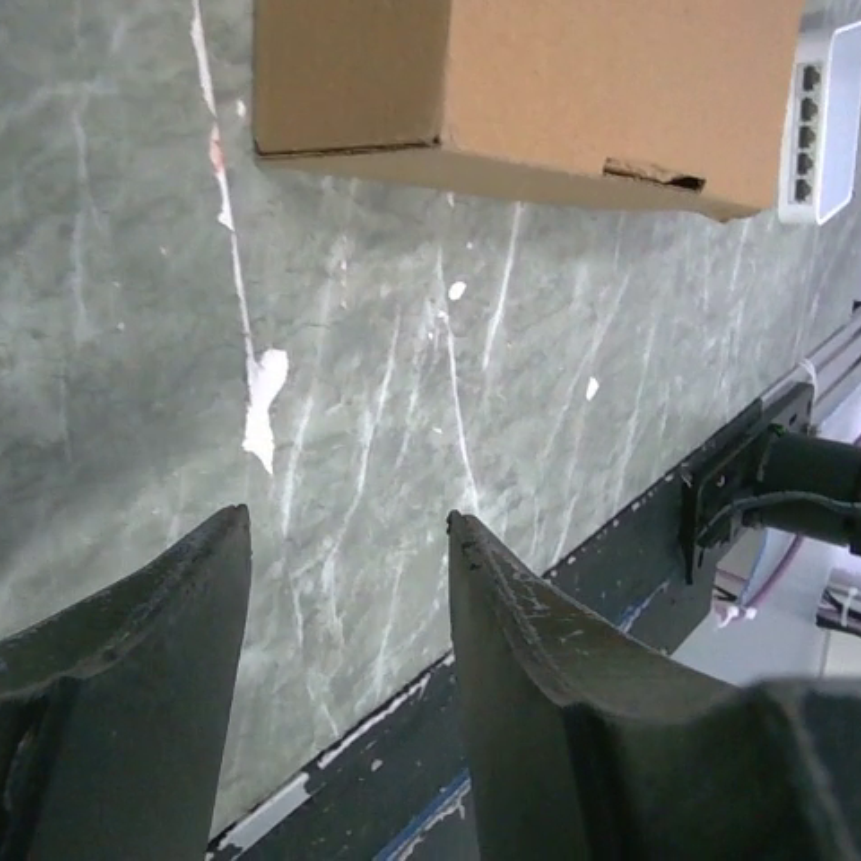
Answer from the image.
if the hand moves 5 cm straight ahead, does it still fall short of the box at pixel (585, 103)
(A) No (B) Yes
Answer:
B
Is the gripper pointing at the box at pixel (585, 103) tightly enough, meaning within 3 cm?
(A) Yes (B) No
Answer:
B
